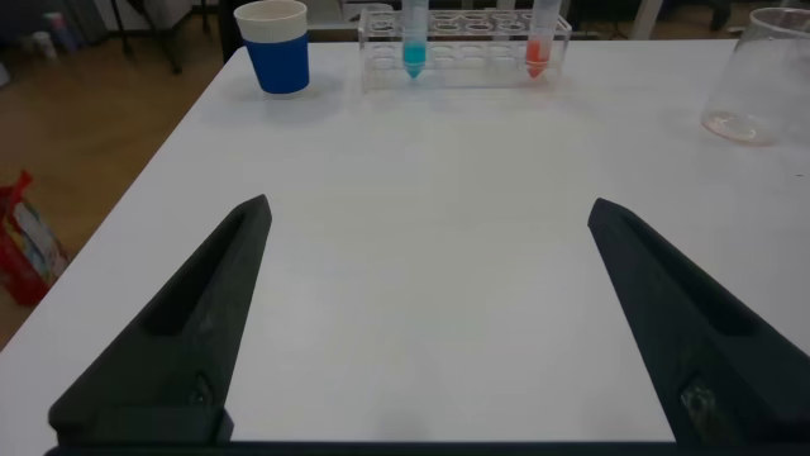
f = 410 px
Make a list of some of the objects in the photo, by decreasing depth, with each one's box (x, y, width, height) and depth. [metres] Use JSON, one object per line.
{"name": "clear test tube rack", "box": [358, 10, 214, 81], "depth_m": 0.513}
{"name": "tube with blue liquid", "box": [402, 0, 27, 79], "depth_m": 0.480}
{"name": "tube with red liquid", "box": [525, 0, 36, 79], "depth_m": 0.463}
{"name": "blue and white cup", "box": [234, 0, 75, 95], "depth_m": 0.421}
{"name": "clear glass beaker", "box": [701, 8, 109, 138], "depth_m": 0.373}

